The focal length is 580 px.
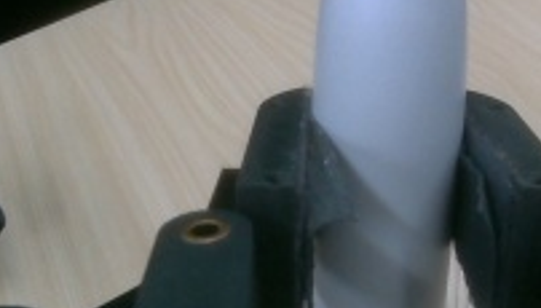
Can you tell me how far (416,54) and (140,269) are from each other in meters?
0.293

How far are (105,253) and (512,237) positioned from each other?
0.313 meters

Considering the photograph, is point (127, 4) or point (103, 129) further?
point (127, 4)

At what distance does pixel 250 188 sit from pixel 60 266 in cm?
31.1

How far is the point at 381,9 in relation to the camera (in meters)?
0.074

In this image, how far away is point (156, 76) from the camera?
0.446 m

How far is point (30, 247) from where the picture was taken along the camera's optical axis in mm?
367

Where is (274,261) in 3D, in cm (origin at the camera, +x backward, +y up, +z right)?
(-7.4, -1.3, 0.1)

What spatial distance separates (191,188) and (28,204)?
10.6 centimetres

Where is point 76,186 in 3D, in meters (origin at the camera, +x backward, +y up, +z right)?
(-0.391, -0.020, -0.123)

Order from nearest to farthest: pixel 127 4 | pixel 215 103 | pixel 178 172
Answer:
pixel 178 172
pixel 215 103
pixel 127 4

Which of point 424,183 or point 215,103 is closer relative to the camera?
point 424,183

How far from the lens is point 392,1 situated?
7.4 centimetres

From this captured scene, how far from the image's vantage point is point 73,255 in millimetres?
358

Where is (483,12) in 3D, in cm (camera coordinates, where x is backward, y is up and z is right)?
(-42.8, 10.9, 16.4)

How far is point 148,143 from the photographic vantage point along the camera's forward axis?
403 mm

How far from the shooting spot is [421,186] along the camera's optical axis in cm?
8.3

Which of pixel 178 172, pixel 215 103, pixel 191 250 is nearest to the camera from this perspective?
pixel 191 250

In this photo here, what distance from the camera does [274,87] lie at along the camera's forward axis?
0.415m

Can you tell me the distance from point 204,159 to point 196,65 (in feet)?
0.308

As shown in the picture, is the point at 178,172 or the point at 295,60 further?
the point at 295,60

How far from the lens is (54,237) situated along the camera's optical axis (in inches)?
14.51
